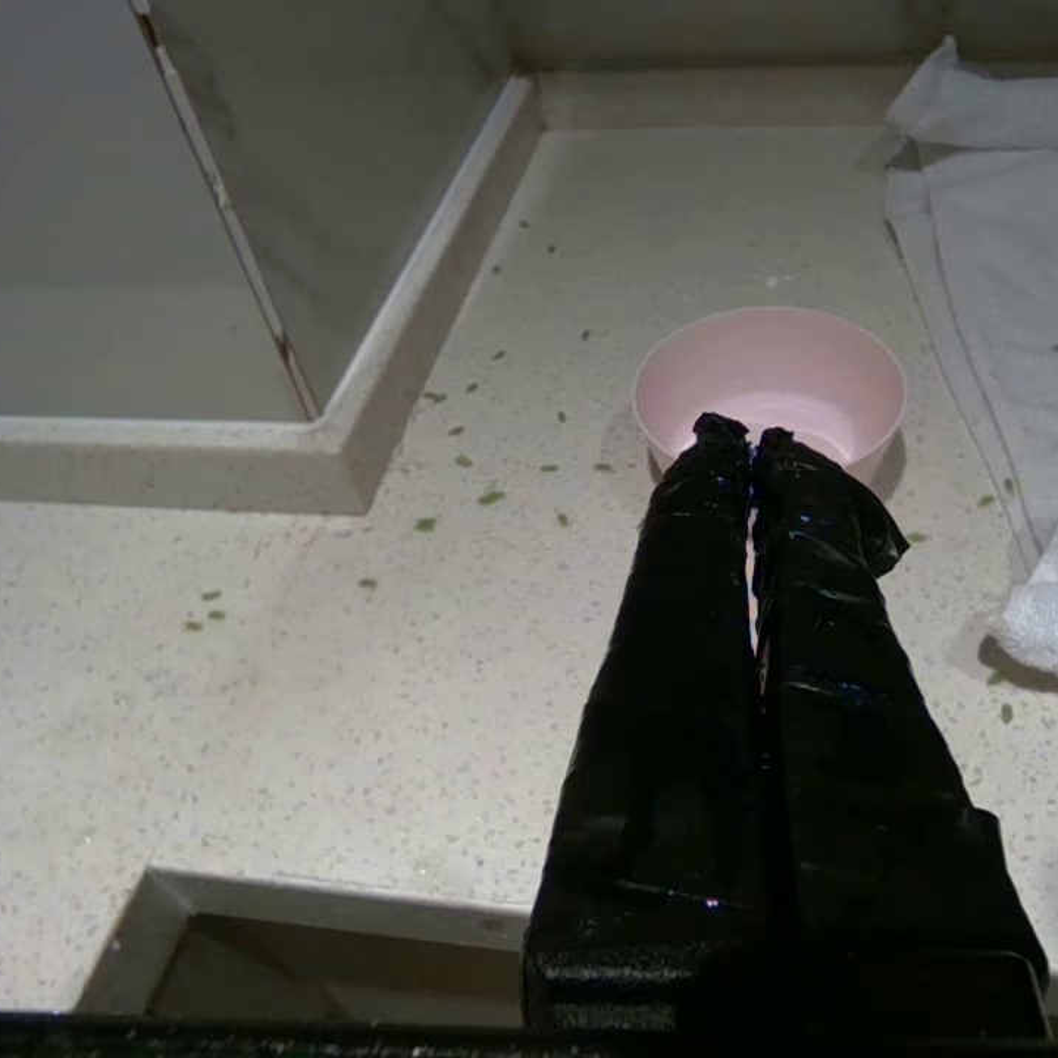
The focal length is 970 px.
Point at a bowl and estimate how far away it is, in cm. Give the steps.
Position in the image: (797, 359)
Edges: (633, 385), (906, 407)
Size in the image = √((906 - 633)² + (407 - 385)²) = 274 px
Real size ≈ 11.9 cm
Depth = focal length × real size / size in the image = 970 × 11.9 / 274 = 42.1 cm
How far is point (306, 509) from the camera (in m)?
0.438
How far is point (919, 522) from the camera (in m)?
0.416
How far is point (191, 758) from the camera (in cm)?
36.1
